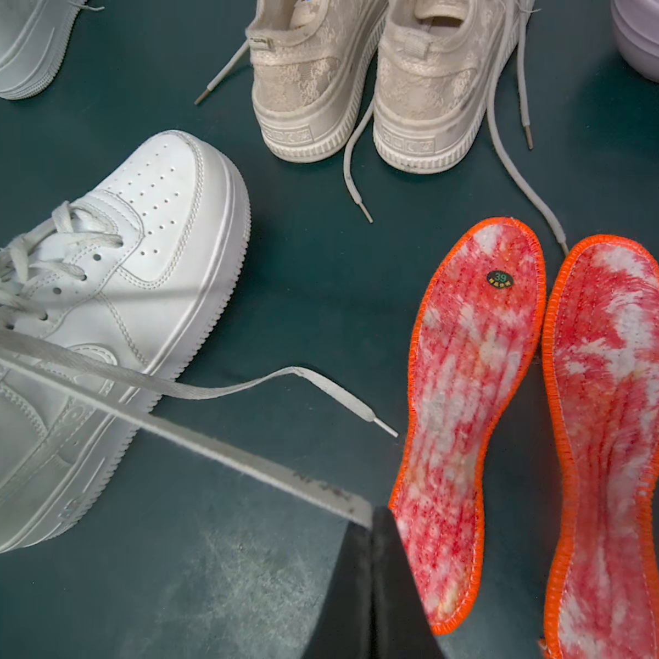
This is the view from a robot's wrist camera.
left or right of the jaws: the white sneaker at column 147, row 245
Answer in a sentence.
Answer:
It's left for the white sneaker at column 147, row 245.
